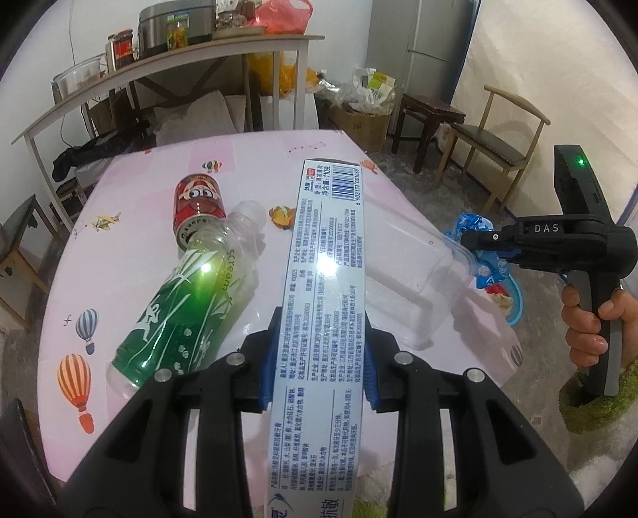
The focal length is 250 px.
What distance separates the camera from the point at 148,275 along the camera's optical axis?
24.0cm

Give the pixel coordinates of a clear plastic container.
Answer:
(414, 274)

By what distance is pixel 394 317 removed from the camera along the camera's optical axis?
0.23 meters

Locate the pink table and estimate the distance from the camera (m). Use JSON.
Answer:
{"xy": [132, 199], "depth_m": 0.338}

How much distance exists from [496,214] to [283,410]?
1592mm

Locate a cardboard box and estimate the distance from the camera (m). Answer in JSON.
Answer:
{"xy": [363, 119], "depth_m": 1.301}

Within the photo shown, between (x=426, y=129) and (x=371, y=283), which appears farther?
(x=426, y=129)

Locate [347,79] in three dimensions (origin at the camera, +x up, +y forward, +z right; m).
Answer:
(1.556, 1.772, 0.245)

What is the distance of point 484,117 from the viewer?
1.04 metres

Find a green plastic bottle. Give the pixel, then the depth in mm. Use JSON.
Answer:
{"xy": [191, 307], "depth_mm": 160}

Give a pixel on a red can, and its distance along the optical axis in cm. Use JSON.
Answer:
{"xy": [197, 203], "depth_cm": 23.2}

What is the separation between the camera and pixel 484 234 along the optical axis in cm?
18.7

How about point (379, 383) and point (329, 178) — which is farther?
point (329, 178)

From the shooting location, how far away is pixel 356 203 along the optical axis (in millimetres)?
123

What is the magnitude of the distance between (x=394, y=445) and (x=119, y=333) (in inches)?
11.26

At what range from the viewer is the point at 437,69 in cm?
127.8

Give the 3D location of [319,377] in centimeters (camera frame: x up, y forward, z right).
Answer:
(-4.5, 8.2, 0.0)

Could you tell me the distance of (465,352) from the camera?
20.3 cm

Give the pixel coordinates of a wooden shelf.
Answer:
(167, 61)

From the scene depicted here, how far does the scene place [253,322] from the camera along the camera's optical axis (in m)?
0.22

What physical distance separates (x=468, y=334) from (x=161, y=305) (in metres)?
0.29

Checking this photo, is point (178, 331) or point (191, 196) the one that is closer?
point (178, 331)

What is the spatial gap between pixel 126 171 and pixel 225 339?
1.619 feet
